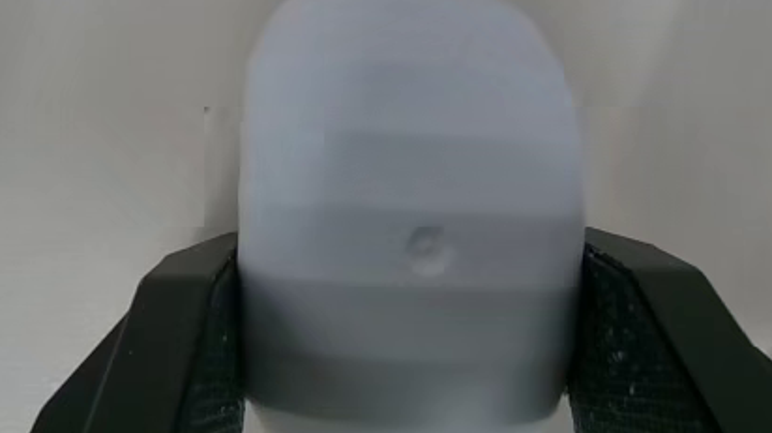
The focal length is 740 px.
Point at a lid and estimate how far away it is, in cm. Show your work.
Pixel: (413, 330)
Endpoints: (238, 232), (583, 232)
Size in pixels = 583 - 238 = 345 px
True size ≈ 3.9 cm
Distance from the camera = focal length * true size / size in pixels = 740 * 3.9 / 345 = 8.4 cm
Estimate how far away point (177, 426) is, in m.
0.062
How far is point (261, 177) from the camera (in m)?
0.083
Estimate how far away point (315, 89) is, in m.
0.081
